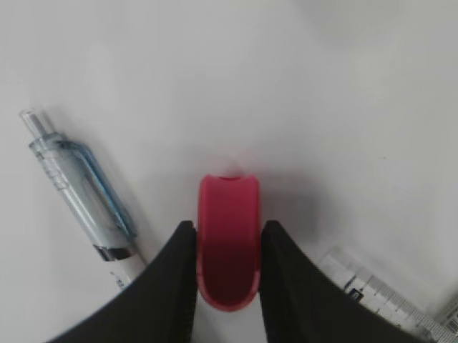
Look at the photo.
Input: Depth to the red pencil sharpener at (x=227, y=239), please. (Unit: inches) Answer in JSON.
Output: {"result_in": 4.1}
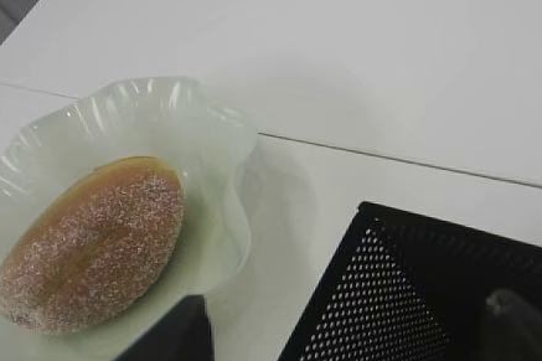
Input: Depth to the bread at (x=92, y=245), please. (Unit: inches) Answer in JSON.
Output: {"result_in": 11.9}
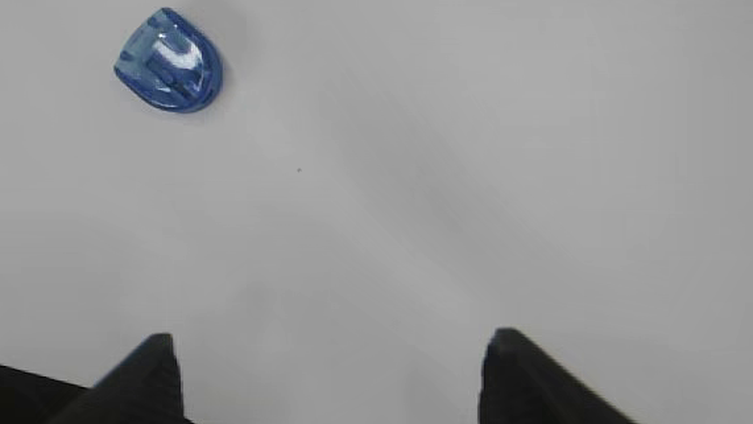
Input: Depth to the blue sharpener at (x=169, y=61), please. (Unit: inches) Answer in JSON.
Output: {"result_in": 10.5}
